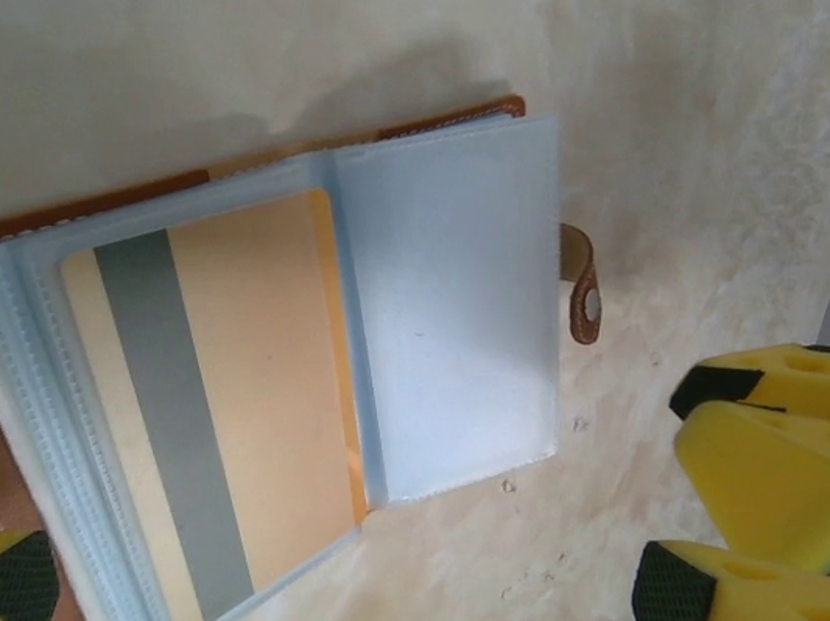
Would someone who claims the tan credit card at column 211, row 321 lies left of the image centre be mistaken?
no

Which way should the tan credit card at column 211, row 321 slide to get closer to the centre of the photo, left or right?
right

